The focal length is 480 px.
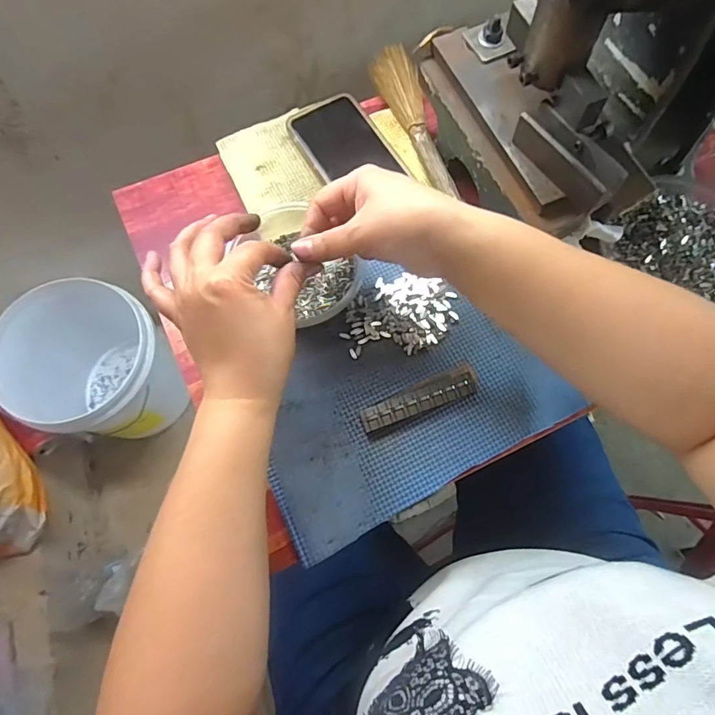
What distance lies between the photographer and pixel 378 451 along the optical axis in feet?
1.271

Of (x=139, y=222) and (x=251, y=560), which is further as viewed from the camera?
(x=139, y=222)

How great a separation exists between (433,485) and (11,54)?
0.636m

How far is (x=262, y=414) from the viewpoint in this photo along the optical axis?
31.4 cm

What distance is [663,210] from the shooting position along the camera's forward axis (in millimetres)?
422

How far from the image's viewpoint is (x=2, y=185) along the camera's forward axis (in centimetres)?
70.6

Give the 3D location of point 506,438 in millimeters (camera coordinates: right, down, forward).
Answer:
(127, 68, 388)

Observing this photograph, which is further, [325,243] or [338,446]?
[338,446]

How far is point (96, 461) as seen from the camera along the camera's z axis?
43.48 inches

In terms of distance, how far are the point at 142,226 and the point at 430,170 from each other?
11.39 inches

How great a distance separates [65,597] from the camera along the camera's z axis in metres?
0.914

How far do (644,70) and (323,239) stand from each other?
1.001 ft

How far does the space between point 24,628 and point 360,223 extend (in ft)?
3.125

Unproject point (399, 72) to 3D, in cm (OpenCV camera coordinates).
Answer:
(4.8, -30.0, 51.5)

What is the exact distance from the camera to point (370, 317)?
42.9 centimetres

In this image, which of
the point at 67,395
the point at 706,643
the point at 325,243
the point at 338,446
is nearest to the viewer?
the point at 706,643

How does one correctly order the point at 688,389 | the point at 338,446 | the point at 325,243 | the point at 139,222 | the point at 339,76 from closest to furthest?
the point at 688,389 < the point at 325,243 < the point at 338,446 < the point at 139,222 < the point at 339,76

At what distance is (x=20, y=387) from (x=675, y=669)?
104.2 cm

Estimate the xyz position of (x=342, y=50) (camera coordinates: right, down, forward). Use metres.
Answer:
(-0.014, -0.393, 0.635)

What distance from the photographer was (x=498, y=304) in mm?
318

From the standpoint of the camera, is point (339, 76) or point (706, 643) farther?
point (339, 76)

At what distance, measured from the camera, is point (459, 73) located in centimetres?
42.2

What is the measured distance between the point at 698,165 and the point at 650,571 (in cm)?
45.1
